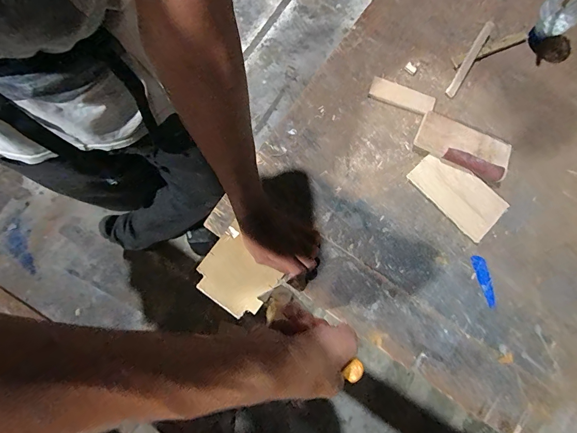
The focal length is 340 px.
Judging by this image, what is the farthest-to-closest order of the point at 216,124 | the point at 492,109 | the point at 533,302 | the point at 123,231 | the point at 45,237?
the point at 45,237, the point at 123,231, the point at 492,109, the point at 533,302, the point at 216,124

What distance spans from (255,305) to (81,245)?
1.08m

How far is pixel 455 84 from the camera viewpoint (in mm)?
596

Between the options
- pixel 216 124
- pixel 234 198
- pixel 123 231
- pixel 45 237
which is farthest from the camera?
pixel 45 237

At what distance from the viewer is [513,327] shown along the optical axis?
1.681 feet

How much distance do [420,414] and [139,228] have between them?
114.7 centimetres

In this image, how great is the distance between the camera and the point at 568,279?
535 mm

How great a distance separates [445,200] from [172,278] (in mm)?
1036

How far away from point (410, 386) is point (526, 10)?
3.725ft

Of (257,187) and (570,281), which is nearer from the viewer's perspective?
(257,187)

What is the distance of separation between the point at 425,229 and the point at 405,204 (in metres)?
0.05

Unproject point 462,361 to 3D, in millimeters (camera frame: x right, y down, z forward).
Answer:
(258, 214, 501)

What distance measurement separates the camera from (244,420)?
3.960 feet

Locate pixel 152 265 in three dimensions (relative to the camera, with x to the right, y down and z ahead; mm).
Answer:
(-512, 185, 1288)

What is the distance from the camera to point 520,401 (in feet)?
1.60

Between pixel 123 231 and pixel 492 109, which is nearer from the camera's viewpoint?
pixel 492 109

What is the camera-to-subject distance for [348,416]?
1.20m

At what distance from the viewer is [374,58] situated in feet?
1.99

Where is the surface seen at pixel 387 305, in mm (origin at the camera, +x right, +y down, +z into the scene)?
(151, 136, 519)

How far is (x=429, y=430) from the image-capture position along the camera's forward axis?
46.64 inches

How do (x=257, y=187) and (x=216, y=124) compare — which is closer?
(x=216, y=124)

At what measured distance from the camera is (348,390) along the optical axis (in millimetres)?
1209

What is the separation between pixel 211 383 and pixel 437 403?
1.27m
